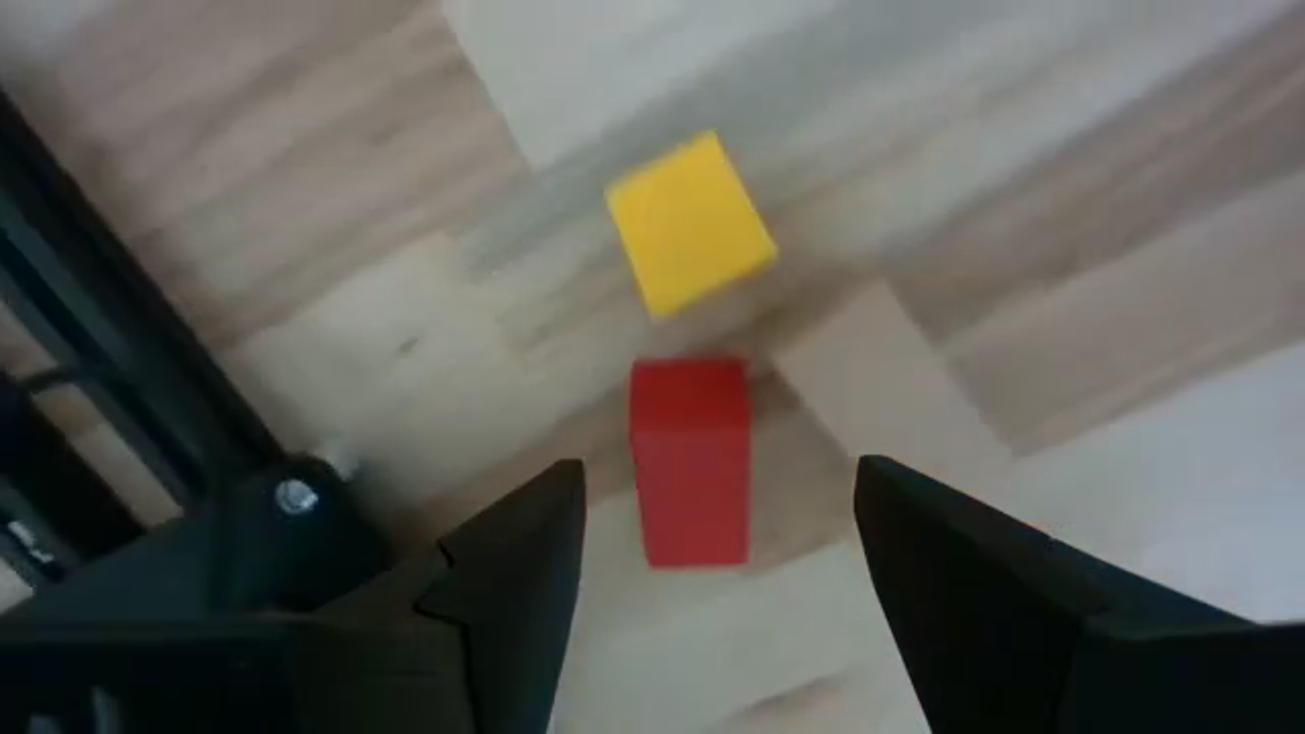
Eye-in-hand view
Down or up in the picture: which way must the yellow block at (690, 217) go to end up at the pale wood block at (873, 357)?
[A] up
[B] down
B
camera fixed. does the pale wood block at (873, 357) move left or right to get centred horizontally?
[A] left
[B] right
A
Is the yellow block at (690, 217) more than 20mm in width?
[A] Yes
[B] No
A
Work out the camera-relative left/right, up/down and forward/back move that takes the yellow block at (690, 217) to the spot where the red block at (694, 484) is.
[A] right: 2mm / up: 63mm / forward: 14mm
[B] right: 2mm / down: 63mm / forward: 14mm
B
